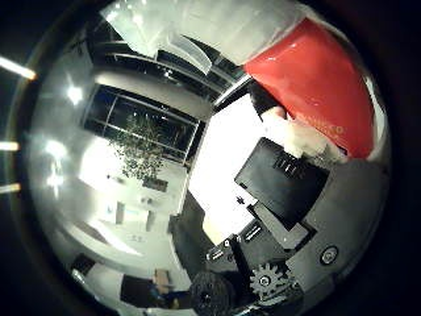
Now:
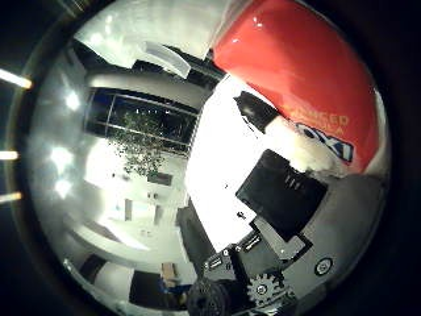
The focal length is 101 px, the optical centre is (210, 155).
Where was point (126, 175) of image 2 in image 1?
[121, 178]
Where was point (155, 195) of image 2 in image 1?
[149, 200]
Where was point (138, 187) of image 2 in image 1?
[132, 191]
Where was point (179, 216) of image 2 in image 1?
[171, 224]
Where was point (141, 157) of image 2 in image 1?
[141, 161]
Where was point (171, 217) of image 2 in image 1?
[163, 224]
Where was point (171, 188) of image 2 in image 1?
[166, 195]
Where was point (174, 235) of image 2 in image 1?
[166, 242]
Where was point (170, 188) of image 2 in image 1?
[164, 195]
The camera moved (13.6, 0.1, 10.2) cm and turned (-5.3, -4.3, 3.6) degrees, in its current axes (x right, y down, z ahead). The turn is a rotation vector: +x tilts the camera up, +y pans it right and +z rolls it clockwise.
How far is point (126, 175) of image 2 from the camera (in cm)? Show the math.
In image 1: (121, 178)
Lens distortion: too large to triangulate
Depth ≈ 234.9 cm
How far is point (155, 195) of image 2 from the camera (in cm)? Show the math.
In image 1: (149, 200)
Lens distortion: too large to triangulate
Depth ≈ 269.9 cm
